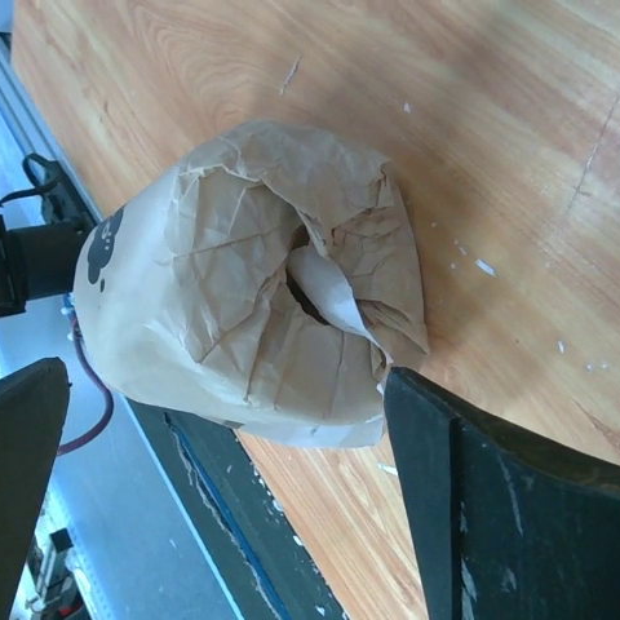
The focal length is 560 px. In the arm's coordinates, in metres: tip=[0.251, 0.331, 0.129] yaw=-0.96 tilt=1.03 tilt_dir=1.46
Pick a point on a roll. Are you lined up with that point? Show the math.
Roll: at (247, 284)
Going straight down, the gripper lands at: (370, 329)
Error right in the picture ~ -0.018 m
Error up in the picture ~ 0.018 m
Picture right, in the arm's axes = (cos(yaw), sin(yaw)) = (cos(-0.96), sin(-0.96)) = (0.574, -0.819)
Picture up, in the arm's axes = (-sin(yaw), cos(yaw)) = (0.819, 0.574)
Move = error right * picture right + error up * picture up = -0.018 * (0.574, -0.819) + 0.018 * (0.819, 0.574) = (0.004, 0.025) m
New position = tip + move = (0.251, 0.331) + (0.004, 0.025) = (0.255, 0.356) m
Length of the move = sqrt(0.004**2 + 0.025**2) = 0.025 m
Lined up (within 0.02 m)? 0.025 >= 0.02, so no
